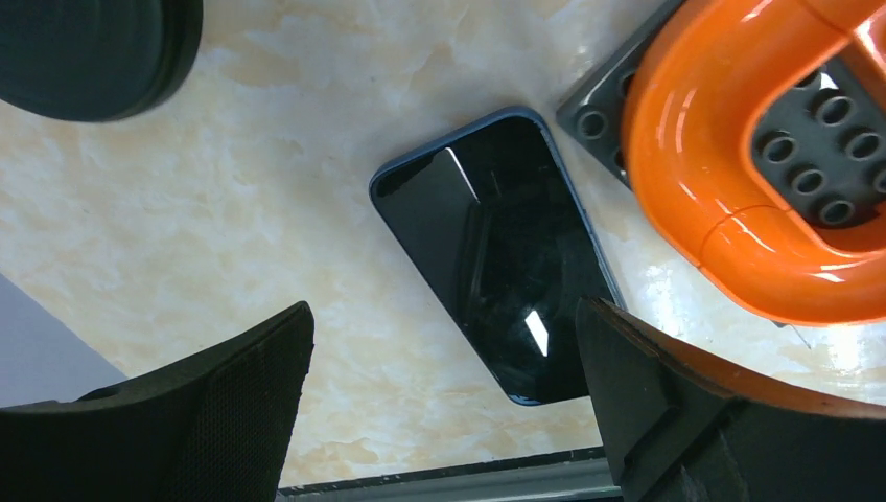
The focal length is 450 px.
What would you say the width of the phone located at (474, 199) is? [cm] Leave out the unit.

7.1

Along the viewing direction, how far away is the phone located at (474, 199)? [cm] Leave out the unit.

16.8

